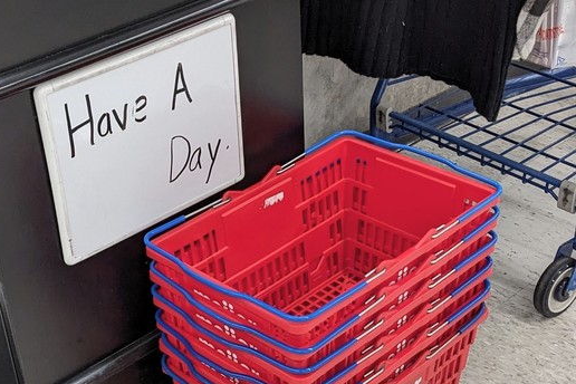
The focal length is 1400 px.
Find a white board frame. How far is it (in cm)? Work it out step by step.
Location: (103, 69)
Opposite edges: (58, 228), (226, 13)
Apparent span = √((226 − 58)² + (228 − 13)²) = 273 px
Real span ≈ 37.6 cm
Distance from the camera = focal length × real span ÷ apparent span = 1400 × 37.6 ÷ 273 = 192.8 cm
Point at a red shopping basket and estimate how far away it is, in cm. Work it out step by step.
Location: (323, 237)
Opposite edges: (169, 277), (497, 183)
Apparent span = √((497 − 169)² + (277 − 183)²) = 341 px
Real span ≈ 54.5 cm
Distance from the camera = focal length × real span ÷ apparent span = 1400 × 54.5 ÷ 341 = 223.8 cm
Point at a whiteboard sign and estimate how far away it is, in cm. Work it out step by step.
Location: (141, 135)
Opposite edges: (58, 224), (234, 30)
Apparent span = √((234 − 58)² + (224 − 30)²) = 262 px
Real span ≈ 37.6 cm
Distance from the camera = focal length × real span ÷ apparent span = 1400 × 37.6 ÷ 262 = 200.9 cm
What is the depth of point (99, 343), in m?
2.113
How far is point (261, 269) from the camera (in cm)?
225.6
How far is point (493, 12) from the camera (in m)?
2.209
